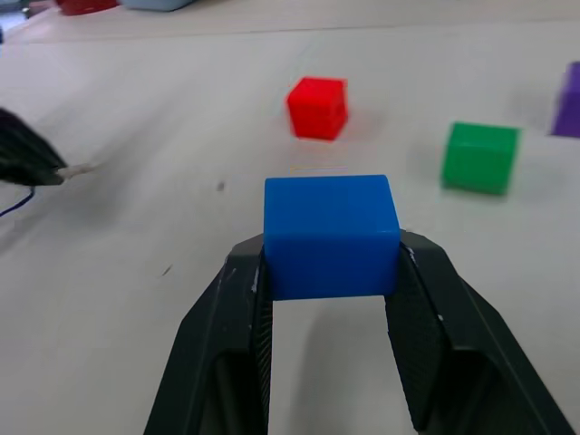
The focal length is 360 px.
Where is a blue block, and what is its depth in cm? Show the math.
Location: (330, 235)
Opposite edges: (263, 239), (400, 233)
Size in the image = sqrt((400 - 263)^2 + (239 - 233)^2) = 137 px
Physical size ≈ 3.0 cm
Distance from the camera = focal length * physical size / size in the image = 360 * 3.0 / 137 = 7.9 cm
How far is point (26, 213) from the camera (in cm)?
25.3
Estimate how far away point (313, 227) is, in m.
0.078
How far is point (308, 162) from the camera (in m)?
0.228
